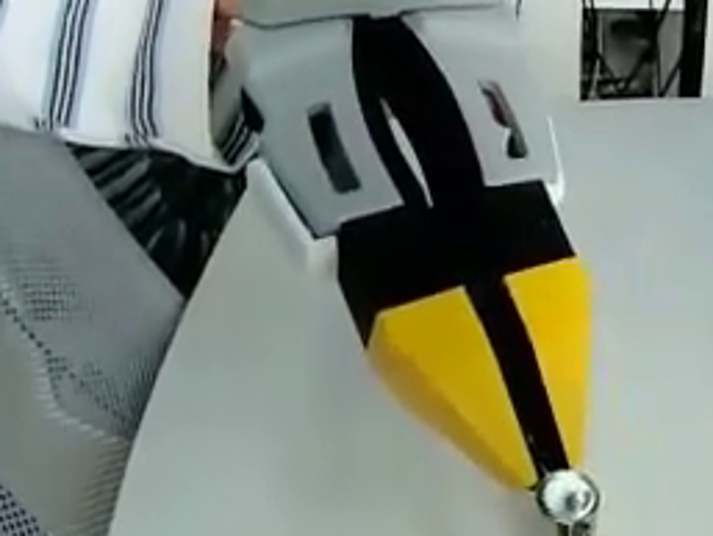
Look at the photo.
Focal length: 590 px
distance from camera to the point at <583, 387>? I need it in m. 0.118m
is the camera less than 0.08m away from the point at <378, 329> no
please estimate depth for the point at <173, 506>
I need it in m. 0.210m
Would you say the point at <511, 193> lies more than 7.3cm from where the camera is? yes
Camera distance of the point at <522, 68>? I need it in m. 0.153m
